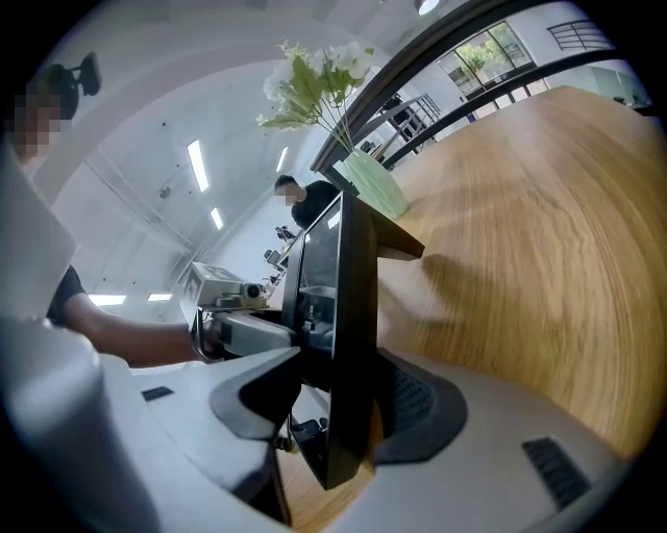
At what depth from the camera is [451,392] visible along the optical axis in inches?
1.58

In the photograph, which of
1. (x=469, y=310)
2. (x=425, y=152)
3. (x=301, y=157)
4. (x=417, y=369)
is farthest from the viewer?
(x=301, y=157)

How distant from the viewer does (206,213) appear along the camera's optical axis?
3.509 m

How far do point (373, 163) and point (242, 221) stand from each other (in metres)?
5.676

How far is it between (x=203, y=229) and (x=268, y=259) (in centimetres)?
221.2

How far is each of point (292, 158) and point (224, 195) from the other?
2.934 m

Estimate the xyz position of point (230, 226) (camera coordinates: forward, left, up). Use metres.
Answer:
(4.551, 3.453, 1.408)

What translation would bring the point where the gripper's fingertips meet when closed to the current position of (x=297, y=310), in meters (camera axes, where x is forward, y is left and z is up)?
(0.011, 0.022, 0.021)

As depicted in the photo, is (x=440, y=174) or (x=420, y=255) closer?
(x=420, y=255)

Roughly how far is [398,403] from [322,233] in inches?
4.37

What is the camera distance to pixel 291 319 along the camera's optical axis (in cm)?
12.2

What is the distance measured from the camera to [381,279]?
188 millimetres

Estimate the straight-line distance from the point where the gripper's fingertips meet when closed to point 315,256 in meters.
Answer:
0.063

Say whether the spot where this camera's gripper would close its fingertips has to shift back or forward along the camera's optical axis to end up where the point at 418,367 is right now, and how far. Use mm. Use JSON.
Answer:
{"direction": "back", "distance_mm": 45}

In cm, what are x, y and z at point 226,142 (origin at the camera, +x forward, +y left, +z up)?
(237.0, 228.2, 266.6)

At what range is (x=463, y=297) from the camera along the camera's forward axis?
0.319 feet

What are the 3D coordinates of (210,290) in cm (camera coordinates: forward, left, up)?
(15.6, 14.7, -2.6)

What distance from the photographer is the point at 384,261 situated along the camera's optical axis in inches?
8.13

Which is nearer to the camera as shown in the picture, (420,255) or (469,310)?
(469,310)

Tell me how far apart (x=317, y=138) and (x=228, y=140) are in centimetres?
273.8

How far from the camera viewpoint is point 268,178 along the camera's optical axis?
496.9cm

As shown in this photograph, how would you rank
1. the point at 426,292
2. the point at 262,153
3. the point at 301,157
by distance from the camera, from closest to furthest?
the point at 426,292, the point at 262,153, the point at 301,157

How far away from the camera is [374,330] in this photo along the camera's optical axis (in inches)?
3.47

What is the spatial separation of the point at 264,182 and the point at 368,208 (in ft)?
20.579

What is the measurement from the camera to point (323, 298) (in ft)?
0.320

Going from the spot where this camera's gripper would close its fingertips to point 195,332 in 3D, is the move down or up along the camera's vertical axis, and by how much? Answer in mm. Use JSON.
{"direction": "down", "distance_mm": 22}

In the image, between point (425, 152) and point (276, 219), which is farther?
point (276, 219)
